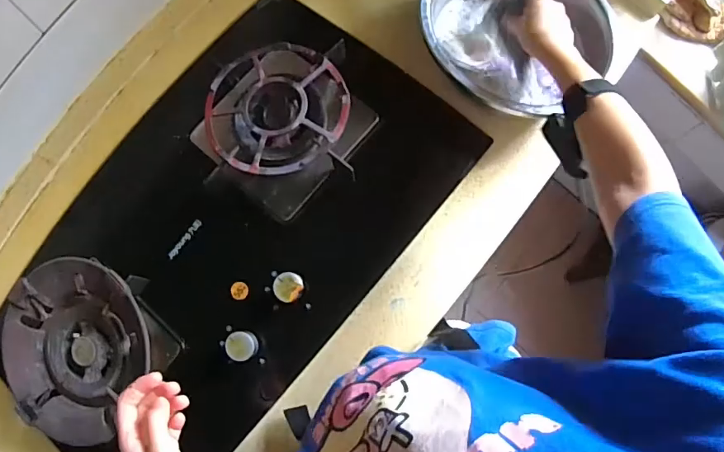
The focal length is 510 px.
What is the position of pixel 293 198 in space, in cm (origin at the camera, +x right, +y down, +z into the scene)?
(-9.3, -3.8, 68.3)

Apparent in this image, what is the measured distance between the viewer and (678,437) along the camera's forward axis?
0.180 metres

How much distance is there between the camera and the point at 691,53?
2.665ft

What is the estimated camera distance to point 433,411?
298 millimetres

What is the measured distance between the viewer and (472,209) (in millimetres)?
658

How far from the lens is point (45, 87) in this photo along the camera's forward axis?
1.937 ft

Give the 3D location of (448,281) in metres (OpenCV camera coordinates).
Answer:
(0.112, 0.071, 0.648)

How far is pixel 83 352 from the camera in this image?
58.6 cm

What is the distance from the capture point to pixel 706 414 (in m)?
0.176

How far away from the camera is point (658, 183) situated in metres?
0.339

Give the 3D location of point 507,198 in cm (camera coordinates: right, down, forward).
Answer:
(19.4, -3.8, 66.3)

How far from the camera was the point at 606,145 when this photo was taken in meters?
0.385
